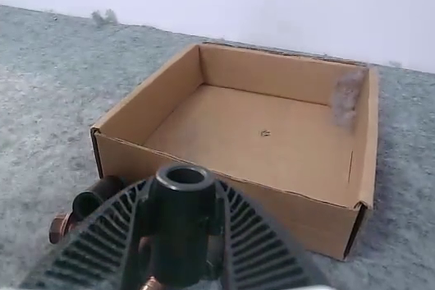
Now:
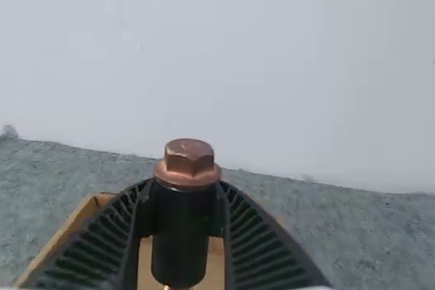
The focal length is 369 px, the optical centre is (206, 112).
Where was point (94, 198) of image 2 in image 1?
[197, 48]
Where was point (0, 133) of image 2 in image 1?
[103, 17]
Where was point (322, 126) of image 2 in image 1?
[418, 8]
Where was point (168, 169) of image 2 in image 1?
moved
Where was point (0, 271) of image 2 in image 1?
[117, 101]
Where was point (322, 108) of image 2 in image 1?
out of view
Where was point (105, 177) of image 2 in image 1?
hidden
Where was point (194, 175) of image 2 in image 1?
moved
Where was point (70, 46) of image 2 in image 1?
out of view
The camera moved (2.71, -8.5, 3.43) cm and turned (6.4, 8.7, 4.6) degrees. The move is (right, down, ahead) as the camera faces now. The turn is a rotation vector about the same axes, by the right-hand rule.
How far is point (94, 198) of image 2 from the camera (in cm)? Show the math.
Match in image 1: (197, 48)
Lens distortion: small
Corrected for the turn = (197, 48) rotated by (-6.4, -8.7, -4.6) degrees = (137, 92)
Disparity in y = 92 − 198 = -106 px
Pixels from centre = 92 − 112 = -20 px
Depth = (focal length × move down − pixels from centre × move ahead) / disparity = (369 × (-8.5) − (-20) × 3.43) / (-106) = (-3136.5 − (-68.6)) / (-106) = -3067.9 / (-106) = 28.9 cm
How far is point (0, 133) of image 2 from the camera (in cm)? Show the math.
Match in image 1: (103, 17)
Lens distortion: small
Corrected for the turn = (103, 17) rotated by (-6.4, -8.7, -4.6) degrees = (36, 67)
Disparity in y = 67 − 133 = -66 px
Pixels from centre = 67 − 112 = -45 px
Depth = (focal length × move down − pixels from centre × move ahead) / disparity = (369 × (-8.5) − (-45) × 3.43) / (-66) = (-3136.5 − (-154.35)) / (-66) = -2982.15 / (-66) = 45.2 cm
